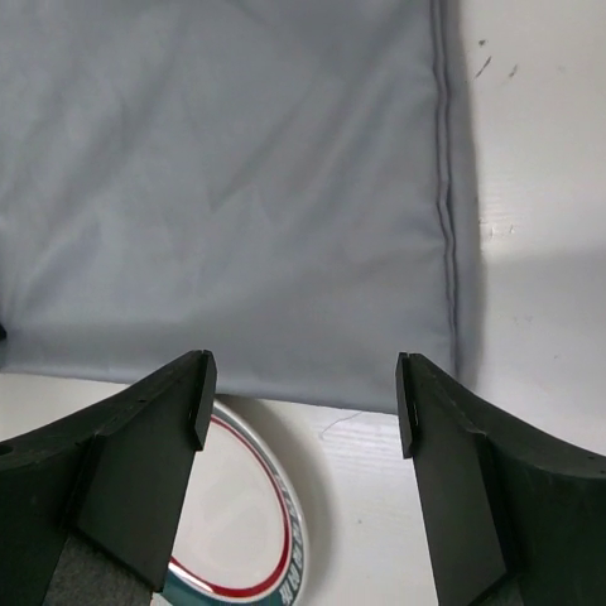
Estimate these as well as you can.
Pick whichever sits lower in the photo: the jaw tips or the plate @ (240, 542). the plate @ (240, 542)
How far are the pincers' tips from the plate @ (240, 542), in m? 0.295 m
